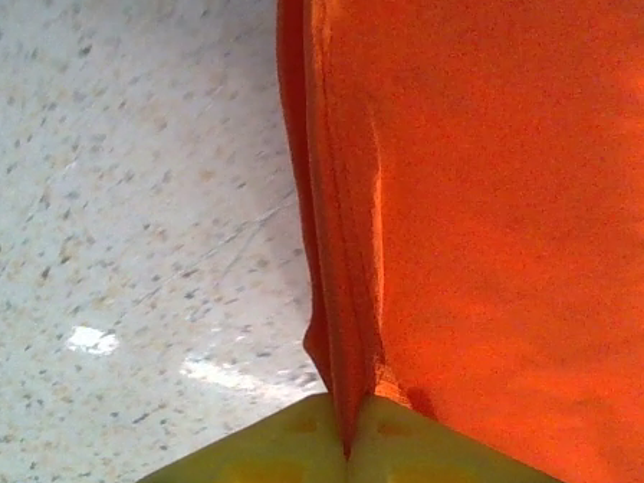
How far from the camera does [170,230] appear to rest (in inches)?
8.34

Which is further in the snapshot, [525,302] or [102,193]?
[525,302]

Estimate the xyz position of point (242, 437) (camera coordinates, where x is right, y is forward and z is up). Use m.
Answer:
(-0.011, 0.078, -0.027)

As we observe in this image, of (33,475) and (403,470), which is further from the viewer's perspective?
(33,475)

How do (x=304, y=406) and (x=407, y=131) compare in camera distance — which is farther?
(x=407, y=131)

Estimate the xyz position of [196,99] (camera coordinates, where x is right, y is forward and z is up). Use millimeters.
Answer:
(-45, 202, 51)

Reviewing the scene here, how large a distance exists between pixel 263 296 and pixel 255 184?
0.04 m

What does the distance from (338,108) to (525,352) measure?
12.8 cm

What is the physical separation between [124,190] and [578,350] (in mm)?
195

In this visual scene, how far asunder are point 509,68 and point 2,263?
7.97 inches

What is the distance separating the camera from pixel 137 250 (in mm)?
212

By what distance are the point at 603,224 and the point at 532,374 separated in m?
0.07

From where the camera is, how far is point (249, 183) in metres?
0.21

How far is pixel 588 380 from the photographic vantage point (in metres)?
0.24

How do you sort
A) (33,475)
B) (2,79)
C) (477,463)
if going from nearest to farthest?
1. (477,463)
2. (2,79)
3. (33,475)

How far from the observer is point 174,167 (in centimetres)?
20.7

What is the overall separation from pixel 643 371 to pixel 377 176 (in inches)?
5.87

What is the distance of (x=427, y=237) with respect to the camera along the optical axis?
0.710ft

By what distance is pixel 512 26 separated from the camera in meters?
0.20

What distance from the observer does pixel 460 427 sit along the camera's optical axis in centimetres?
23.3

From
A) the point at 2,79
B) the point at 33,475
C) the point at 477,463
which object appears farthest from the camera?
the point at 33,475

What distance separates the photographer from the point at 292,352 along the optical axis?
227mm

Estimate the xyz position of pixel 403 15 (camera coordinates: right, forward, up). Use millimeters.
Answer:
(29, 197, 81)
